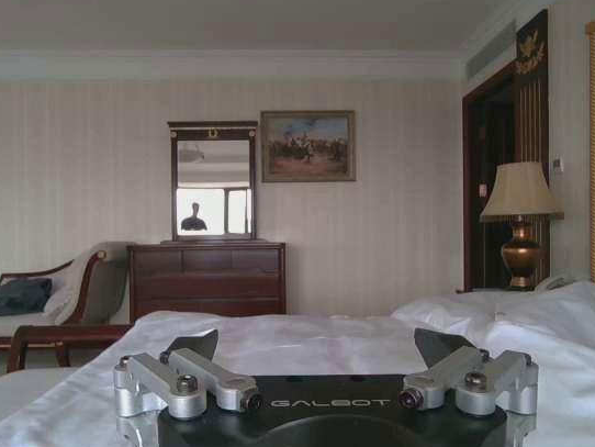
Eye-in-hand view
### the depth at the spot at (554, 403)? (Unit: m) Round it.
0.4 m

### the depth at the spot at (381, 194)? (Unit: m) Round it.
3.7 m

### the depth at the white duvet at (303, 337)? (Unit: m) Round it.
1.3 m

